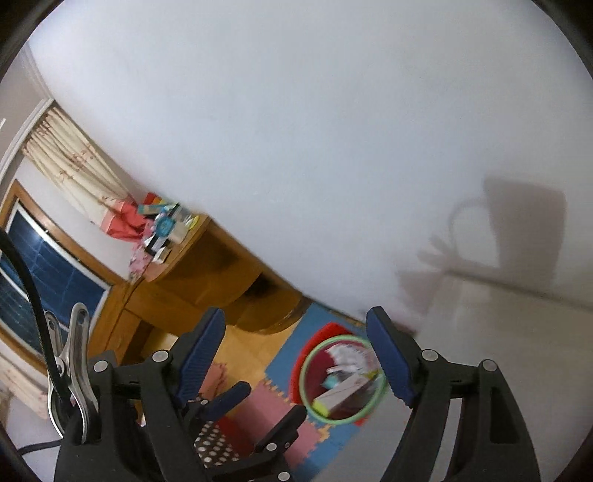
What depth does the camera see the spot at pixel (370, 214) at?
The depth is 26.8 cm.
Estimate the distance between the camera and the spot at pixel (370, 230).
The camera is 30.1 cm from the spot at pixel (370, 230).
Tell me the distance from the viewpoint to the spot at pixel (361, 127).
Somewhere near 16.3 cm.
Which is the more faraway one, the spot at pixel (280, 345) or the spot at pixel (366, 113)?
My answer is the spot at pixel (280, 345).
Could you check which is nearer to the camera, the spot at pixel (171, 330) or the spot at pixel (329, 95)?
The nearer one is the spot at pixel (329, 95).
